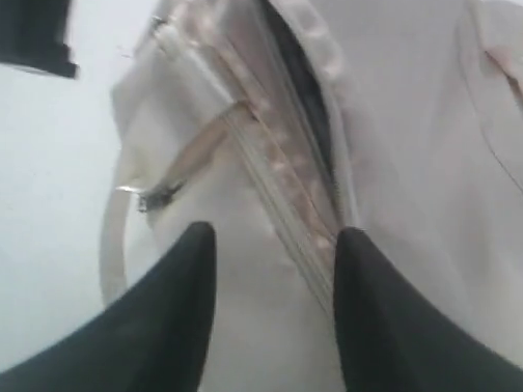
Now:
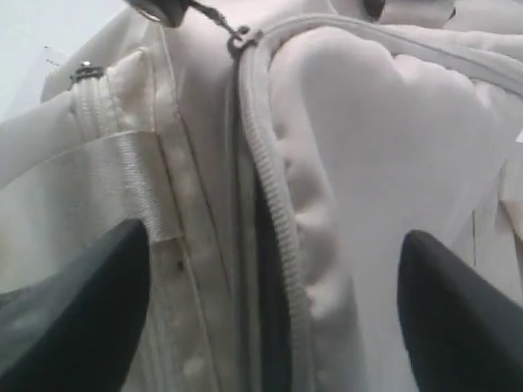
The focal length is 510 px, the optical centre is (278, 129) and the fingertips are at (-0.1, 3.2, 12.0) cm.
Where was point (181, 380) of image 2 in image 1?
[273, 172]
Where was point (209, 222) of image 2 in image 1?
[260, 86]
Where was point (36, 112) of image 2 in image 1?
[139, 59]
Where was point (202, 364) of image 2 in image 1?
[283, 165]
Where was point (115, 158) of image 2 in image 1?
[193, 65]
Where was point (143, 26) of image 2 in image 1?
out of view
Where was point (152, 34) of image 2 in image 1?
out of view
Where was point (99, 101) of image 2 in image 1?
[173, 36]
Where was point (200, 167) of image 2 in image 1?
[245, 58]
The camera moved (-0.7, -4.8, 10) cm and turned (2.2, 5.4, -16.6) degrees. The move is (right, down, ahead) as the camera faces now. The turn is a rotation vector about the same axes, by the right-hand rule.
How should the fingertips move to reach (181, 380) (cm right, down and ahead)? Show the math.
In image 1: (273, 172)
Lens distortion: small
With the camera's turn undone = (273, 172) rotated by (-2.2, -5.4, 16.6) degrees = (210, 182)
Parallax in y = 182 - 380 = -198 px
Pixels from centre = 182 - 129 = 53 px
Depth = (focal length * move down - pixels from centre * move ahead) / parallax = (510 * (-4.8) - 53 * 10) / (-198) = (-2448 - 530) / (-198) = -2978 / (-198) = 15.0 cm
Right of the camera = (x - centre x) * depth / focal length = (181 - 278) * 15.0 / 510 = -2.9 cm
Down from the camera = (y - centre y) * depth / focal length = (380 - 129) * 15.0 / 510 = 7.4 cm
From the fingertips = (right, down, depth) - fingertips = (-2.9, 7.4, 15.0) - (-0.1, 3.2, 12.0) = (-2.8, 4.2, 3.0) cm
If I closed now, would that point be between the fingertips? no
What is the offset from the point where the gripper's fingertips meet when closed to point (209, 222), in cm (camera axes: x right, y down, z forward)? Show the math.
In image 1: (260, 86)
Lens distortion: small
With the camera's turn undone = (260, 86) rotated by (-2.2, -5.4, 16.6) degrees = (223, 95)
Parallax in y = 95 - 222 = -127 px
Pixels from centre = 95 - 129 = -34 px
Depth = (focal length * move down - pixels from centre * move ahead) / parallax = (510 * (-4.8) - (-34) * 10) / (-127) = (-2448 - (-340)) / (-127) = -2108 / (-127) = 16.6 cm
Right of the camera = (x - centre x) * depth / focal length = (209 - 278) * 16.6 / 510 = -2.2 cm
Down from the camera = (y - centre y) * depth / focal length = (222 - 129) * 16.6 / 510 = 3.0 cm
From the fingertips = (right, down, depth) - fingertips = (-2.2, 3.0, 16.6) - (-0.1, 3.2, 12.0) = (-2.1, -0.2, 4.6) cm
If I closed now, would that point be between the fingertips? no
